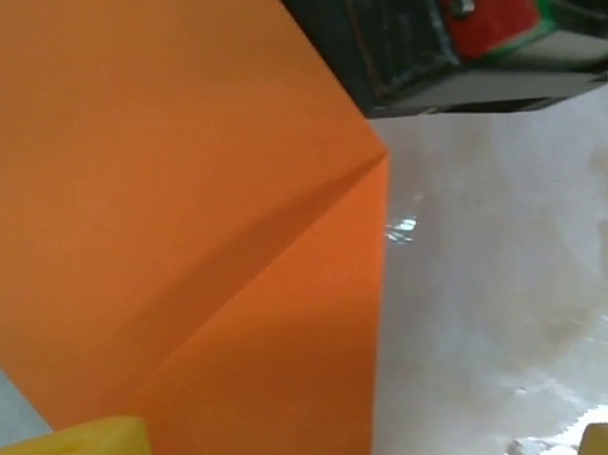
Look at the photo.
Operator: In 3D, how far are the fingertips from the orange paper seen at x=136, y=174?
Robot: It measures 0.058 m.
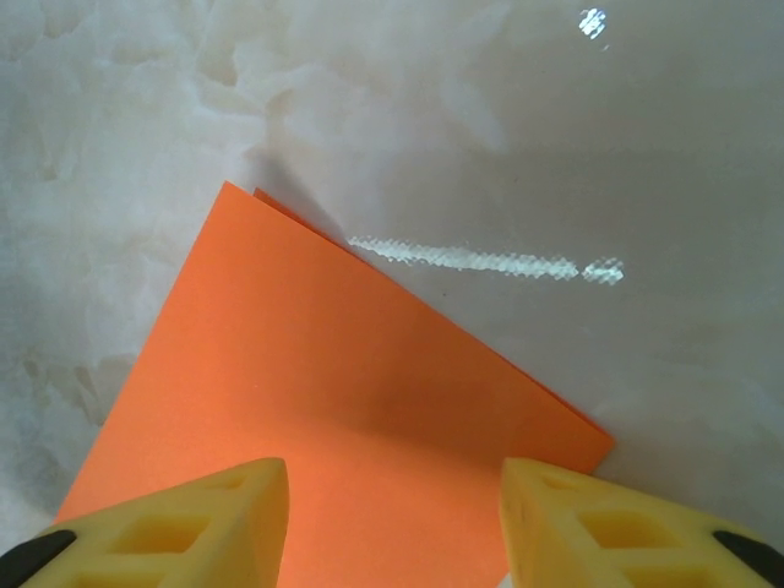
Operator: In 3D, how far are the fingertips from the orange paper seen at x=287, y=352?
Robot: It measures 0.041 m.
